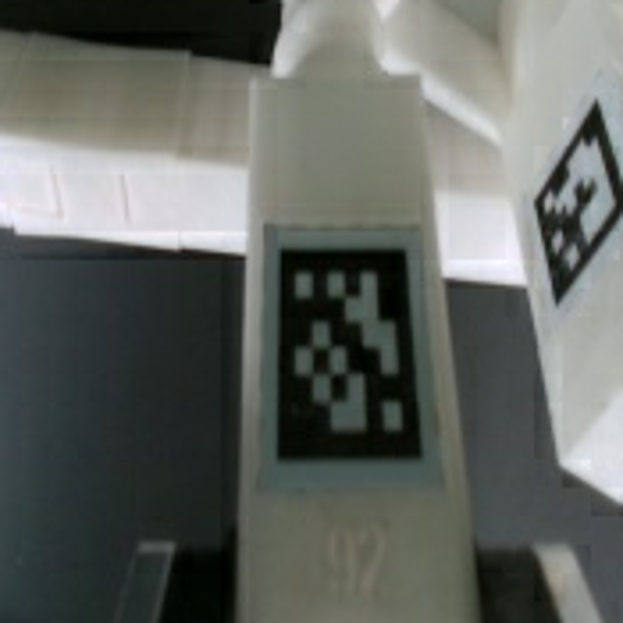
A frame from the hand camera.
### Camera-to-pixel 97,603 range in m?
About 0.346 meters from the camera.

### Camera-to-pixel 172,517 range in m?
About 0.304 meters from the camera.

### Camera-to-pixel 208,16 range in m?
About 0.174 meters from the camera.

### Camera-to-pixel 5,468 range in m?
About 0.284 meters from the camera.

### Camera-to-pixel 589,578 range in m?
About 0.320 meters from the camera.

